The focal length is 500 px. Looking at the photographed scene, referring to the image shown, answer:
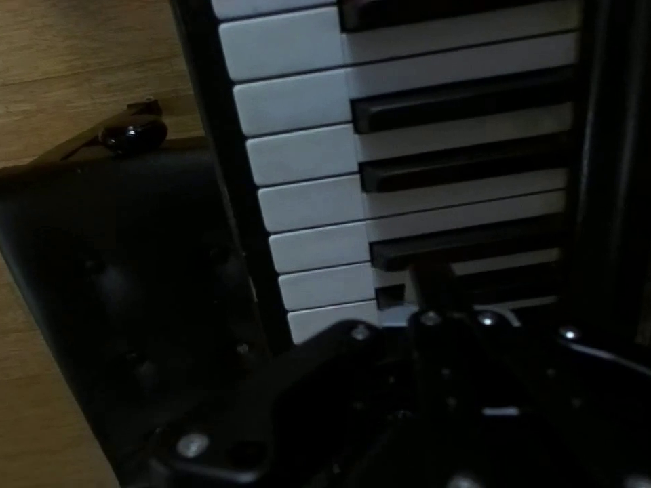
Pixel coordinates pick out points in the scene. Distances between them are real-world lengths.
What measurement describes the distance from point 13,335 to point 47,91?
24.36 inches

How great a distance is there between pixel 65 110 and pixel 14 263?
0.515 meters

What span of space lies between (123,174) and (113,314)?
181 mm

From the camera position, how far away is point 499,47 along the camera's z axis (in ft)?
0.672

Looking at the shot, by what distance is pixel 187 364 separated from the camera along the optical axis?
2.105 feet

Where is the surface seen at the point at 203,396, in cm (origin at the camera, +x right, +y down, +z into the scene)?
(-16.2, 20.4, 66.7)

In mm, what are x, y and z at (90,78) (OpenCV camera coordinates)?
(-441, -312, 948)

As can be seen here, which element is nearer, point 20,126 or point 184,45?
point 184,45

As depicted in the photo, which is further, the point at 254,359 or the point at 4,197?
the point at 254,359

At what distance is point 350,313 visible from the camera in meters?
0.264

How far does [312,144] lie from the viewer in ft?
0.730

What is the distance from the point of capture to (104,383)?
0.655 metres

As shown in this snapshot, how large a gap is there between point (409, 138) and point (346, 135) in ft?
0.093

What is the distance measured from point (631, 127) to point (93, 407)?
2.290 ft

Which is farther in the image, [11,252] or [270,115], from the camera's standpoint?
[11,252]

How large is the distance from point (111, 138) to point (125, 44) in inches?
19.08

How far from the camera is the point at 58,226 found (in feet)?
1.808

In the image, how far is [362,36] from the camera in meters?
0.202

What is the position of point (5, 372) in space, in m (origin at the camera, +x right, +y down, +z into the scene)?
(-0.807, 0.325, 1.277)

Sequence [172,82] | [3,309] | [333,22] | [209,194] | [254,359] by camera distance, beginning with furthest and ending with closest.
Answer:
[3,309] > [172,82] > [254,359] > [209,194] > [333,22]

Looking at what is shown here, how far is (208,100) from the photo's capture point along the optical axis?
0.722ft

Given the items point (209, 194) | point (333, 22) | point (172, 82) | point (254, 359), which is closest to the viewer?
point (333, 22)

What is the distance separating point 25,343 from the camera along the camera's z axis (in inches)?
48.55
